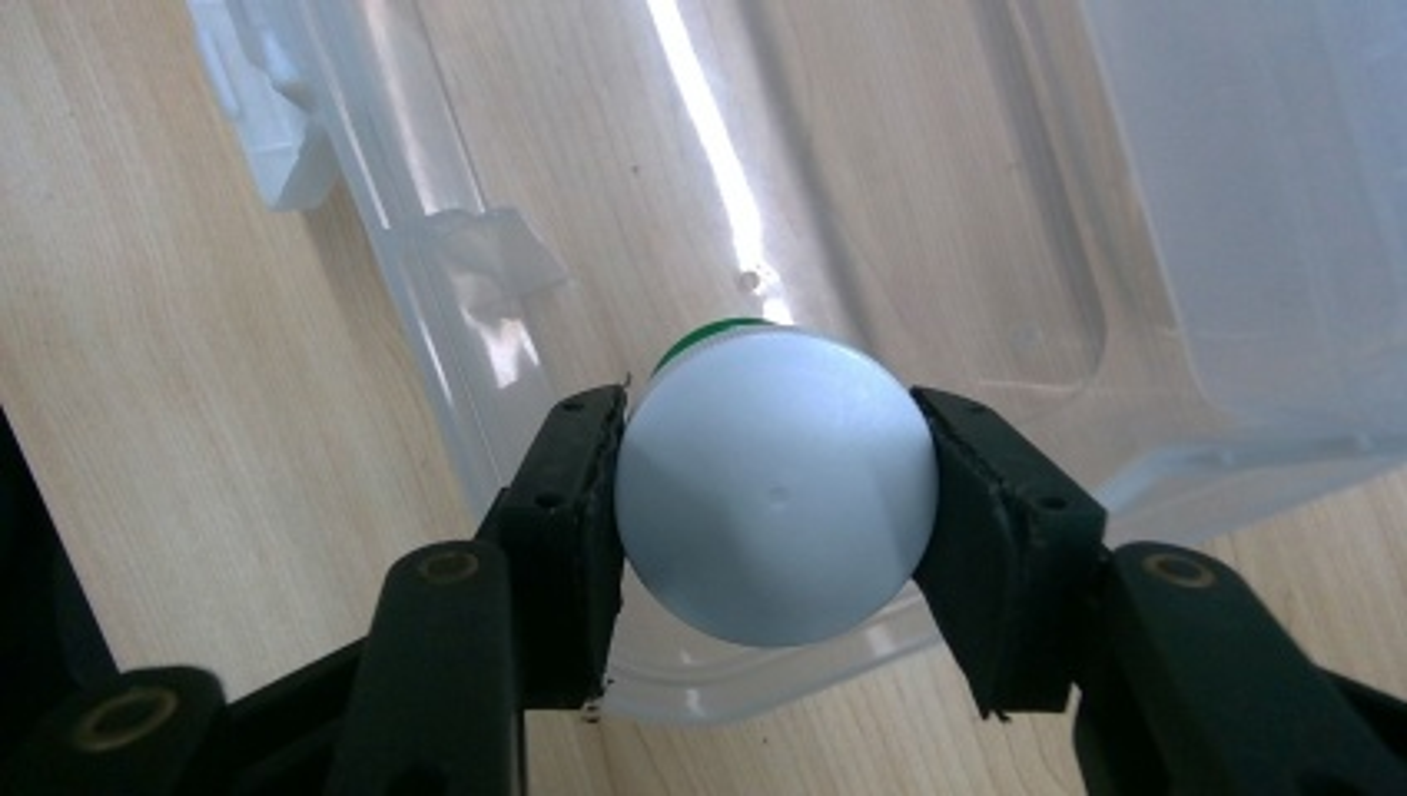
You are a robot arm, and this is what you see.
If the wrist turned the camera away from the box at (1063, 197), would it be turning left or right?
left
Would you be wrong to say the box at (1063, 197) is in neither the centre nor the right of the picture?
yes
